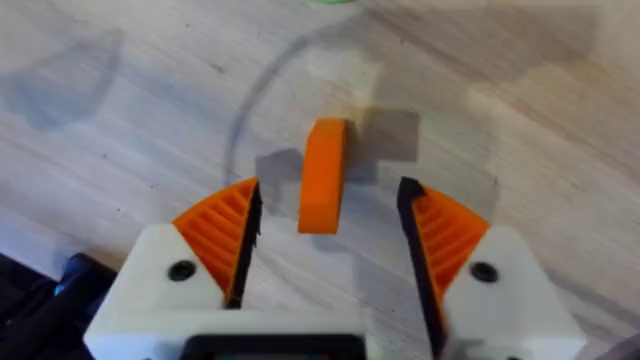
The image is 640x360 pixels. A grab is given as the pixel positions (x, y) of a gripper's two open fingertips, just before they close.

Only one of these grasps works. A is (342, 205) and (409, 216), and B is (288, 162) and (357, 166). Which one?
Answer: B

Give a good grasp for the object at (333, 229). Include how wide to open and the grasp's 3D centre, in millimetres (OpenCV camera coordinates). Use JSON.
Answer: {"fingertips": [[285, 172], [360, 175]], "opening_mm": 41, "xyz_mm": [-1, 0, 201]}

